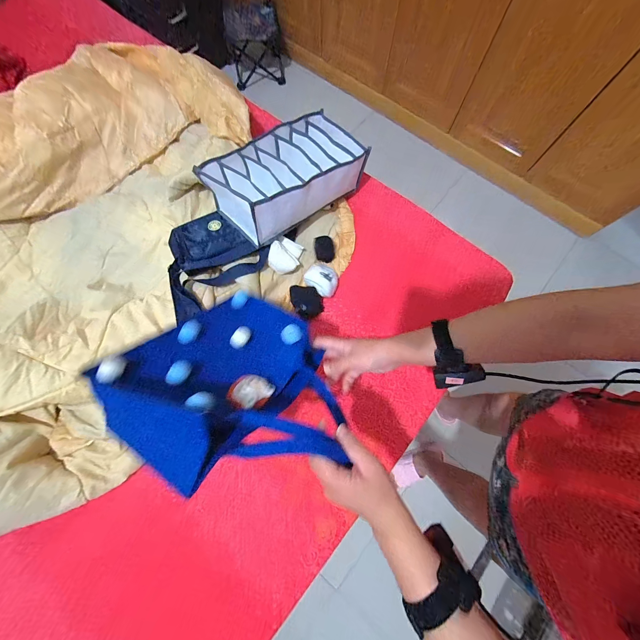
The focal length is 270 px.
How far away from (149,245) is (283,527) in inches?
29.74

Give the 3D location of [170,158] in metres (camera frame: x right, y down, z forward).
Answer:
(-0.436, -0.470, 0.786)

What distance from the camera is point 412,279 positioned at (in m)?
0.716

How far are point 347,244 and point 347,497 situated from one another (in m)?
0.604

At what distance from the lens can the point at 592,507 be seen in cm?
30.6

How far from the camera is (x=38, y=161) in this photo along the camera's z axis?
2.324 ft

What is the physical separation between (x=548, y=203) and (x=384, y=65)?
95.9 centimetres

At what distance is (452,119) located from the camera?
4.406 feet

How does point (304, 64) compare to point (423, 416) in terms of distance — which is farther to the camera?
point (304, 64)

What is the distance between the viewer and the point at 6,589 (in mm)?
541

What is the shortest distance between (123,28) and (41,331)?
4.055 ft

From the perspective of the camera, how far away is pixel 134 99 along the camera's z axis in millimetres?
766

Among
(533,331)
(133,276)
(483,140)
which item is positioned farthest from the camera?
(483,140)

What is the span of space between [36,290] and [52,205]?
0.251 metres

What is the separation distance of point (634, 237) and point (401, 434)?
1.837 metres

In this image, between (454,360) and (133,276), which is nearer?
(454,360)

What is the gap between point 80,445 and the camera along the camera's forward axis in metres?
0.566

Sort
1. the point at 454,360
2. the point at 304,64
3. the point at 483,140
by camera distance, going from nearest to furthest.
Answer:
the point at 454,360, the point at 483,140, the point at 304,64

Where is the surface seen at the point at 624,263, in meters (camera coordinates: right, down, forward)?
(1.721, -0.322, 1.525)

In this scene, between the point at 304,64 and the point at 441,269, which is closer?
the point at 441,269

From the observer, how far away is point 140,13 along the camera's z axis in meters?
1.359

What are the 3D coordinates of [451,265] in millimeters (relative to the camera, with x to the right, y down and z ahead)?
(349, -144, 718)

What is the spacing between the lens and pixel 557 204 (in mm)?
1204
